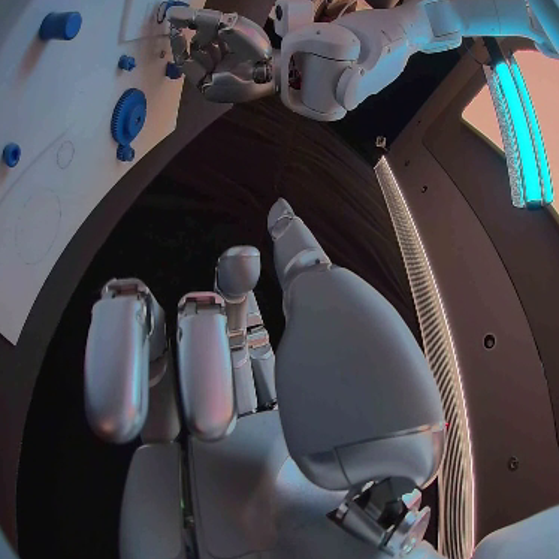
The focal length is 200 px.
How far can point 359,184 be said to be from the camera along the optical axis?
2024 millimetres

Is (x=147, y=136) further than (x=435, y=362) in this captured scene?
No

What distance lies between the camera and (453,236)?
1.290m

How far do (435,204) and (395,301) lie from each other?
987mm

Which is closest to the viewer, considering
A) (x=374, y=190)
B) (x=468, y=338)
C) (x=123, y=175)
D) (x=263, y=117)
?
(x=123, y=175)

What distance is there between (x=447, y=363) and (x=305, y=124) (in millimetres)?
2272

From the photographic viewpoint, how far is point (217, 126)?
1168 mm

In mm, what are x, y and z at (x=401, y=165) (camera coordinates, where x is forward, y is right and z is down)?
(2192, 1567, -1219)

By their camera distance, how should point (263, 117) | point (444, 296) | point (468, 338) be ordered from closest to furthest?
1. point (468, 338)
2. point (444, 296)
3. point (263, 117)

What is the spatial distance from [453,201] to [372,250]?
0.912 metres

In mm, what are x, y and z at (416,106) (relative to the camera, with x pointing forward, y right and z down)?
(2115, 1935, -2043)

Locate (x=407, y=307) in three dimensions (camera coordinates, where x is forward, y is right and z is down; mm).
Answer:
(1462, 1058, 176)

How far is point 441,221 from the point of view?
1.442 meters

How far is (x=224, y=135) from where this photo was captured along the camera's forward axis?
3.825 ft

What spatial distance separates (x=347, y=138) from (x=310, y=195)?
1871 millimetres

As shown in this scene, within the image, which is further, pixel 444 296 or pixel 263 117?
pixel 263 117

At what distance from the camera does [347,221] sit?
59.04 inches

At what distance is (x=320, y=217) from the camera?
1321mm

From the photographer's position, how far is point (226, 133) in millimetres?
1183

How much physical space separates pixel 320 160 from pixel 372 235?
0.738 m

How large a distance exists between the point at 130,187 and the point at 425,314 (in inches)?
71.49

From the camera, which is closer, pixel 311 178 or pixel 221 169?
pixel 221 169

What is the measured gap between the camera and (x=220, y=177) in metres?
0.986
